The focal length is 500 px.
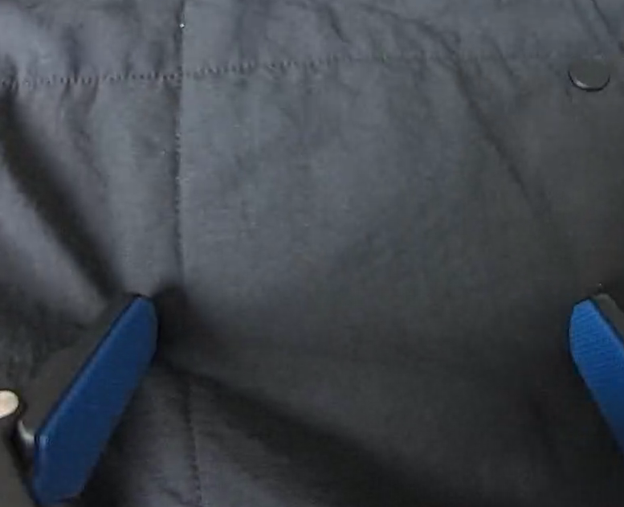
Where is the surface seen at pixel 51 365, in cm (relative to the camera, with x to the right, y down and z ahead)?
(-4.8, 2.3, 8.3)

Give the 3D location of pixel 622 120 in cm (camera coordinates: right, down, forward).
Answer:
(9.9, -4.0, 13.2)

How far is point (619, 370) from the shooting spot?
0.084 m

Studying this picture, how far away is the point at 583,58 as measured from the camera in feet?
0.456

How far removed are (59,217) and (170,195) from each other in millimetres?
34

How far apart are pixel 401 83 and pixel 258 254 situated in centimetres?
6.5

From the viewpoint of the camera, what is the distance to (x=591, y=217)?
0.123 metres

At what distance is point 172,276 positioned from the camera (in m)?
0.125

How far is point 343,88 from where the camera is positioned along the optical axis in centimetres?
13.8

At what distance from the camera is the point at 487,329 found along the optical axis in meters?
0.117

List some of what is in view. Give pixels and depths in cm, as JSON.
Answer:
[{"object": "large black button-front coat", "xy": [381, 104], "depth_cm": 13.6}]

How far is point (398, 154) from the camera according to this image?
0.430 feet

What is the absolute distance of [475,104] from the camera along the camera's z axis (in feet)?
0.444

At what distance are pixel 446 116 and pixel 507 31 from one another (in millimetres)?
45

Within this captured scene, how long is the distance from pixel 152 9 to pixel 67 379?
0.127m
